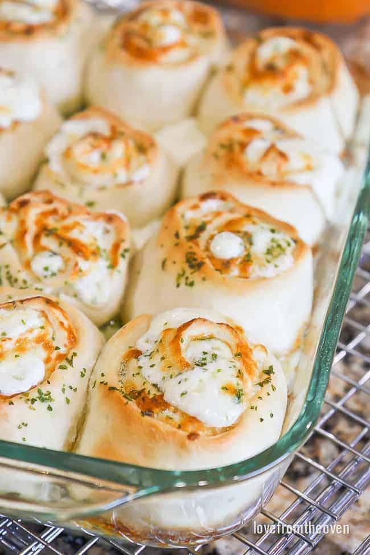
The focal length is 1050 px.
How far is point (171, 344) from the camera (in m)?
0.381
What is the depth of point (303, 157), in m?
0.470
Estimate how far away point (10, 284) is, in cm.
42.4
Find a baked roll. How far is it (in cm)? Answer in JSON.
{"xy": [183, 393], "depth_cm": 36.7}
